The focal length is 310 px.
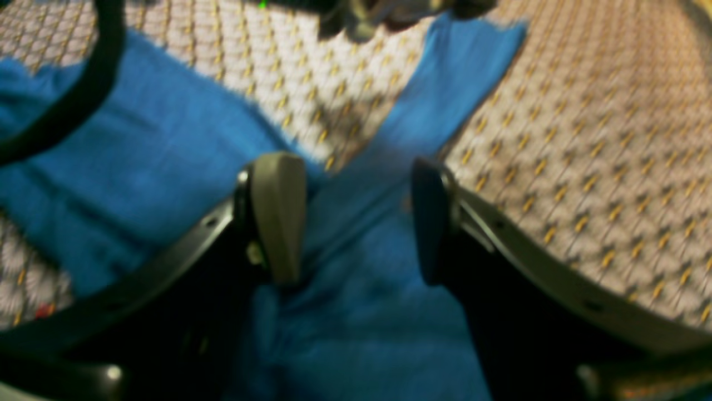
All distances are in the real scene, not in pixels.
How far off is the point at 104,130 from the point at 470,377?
0.311 metres

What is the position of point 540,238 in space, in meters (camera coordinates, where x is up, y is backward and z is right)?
(-0.027, -0.219, 0.133)

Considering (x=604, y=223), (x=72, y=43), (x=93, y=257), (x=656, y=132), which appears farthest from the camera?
(x=72, y=43)

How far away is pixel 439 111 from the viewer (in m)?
0.277

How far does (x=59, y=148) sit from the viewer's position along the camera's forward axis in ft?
0.762

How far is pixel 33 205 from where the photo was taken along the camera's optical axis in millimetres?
217

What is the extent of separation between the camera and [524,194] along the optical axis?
0.237 meters

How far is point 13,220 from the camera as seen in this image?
0.727 ft

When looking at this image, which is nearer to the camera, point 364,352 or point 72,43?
point 364,352

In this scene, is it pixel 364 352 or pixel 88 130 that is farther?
pixel 88 130

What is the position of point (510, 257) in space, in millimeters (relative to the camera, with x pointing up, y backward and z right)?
(-12, -67, 34)

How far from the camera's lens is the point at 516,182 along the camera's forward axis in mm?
243

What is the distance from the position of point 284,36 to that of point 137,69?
15.1 cm

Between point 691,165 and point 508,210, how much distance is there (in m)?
0.172

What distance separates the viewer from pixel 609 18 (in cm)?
36.2

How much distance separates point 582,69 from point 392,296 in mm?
314

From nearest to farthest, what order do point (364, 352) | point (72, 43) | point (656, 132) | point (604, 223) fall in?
point (364, 352) < point (604, 223) < point (656, 132) < point (72, 43)

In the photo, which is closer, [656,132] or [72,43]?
[656,132]

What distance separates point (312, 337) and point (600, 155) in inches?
10.64

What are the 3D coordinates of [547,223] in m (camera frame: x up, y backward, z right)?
(-0.017, -0.225, 0.141)

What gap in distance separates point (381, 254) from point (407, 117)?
13.5 centimetres

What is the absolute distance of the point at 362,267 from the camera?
19.4 centimetres

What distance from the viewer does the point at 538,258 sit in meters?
0.067
